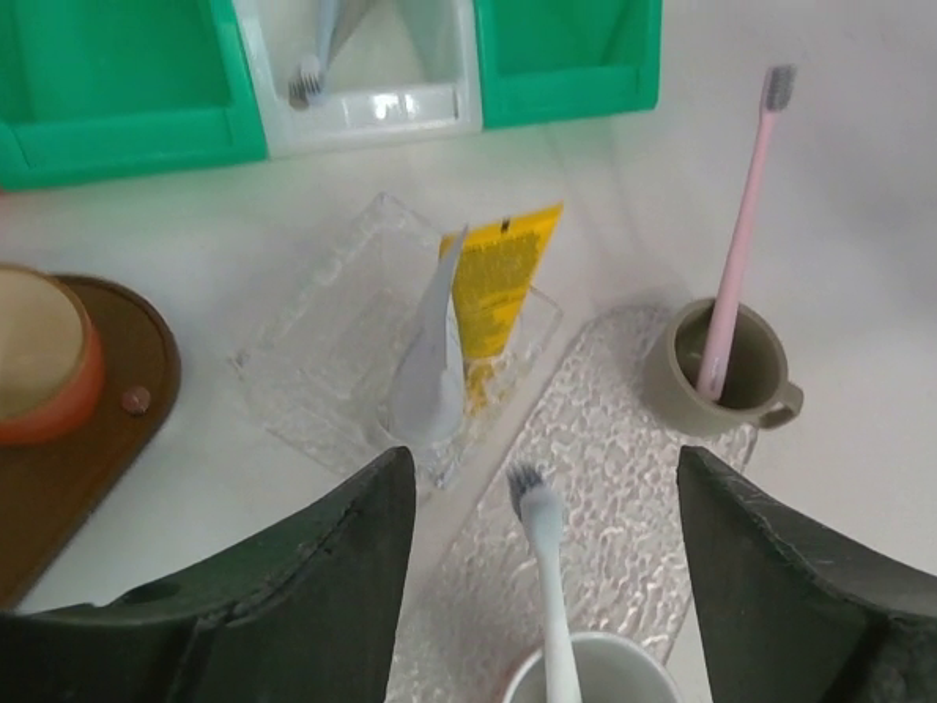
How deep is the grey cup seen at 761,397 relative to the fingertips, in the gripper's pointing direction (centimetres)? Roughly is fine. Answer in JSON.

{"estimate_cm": 13}

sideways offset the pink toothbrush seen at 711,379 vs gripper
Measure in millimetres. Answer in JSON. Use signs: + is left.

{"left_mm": -84}

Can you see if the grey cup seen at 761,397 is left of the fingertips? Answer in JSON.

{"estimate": false}

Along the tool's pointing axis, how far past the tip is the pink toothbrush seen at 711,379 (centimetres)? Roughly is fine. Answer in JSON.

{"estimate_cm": 14}

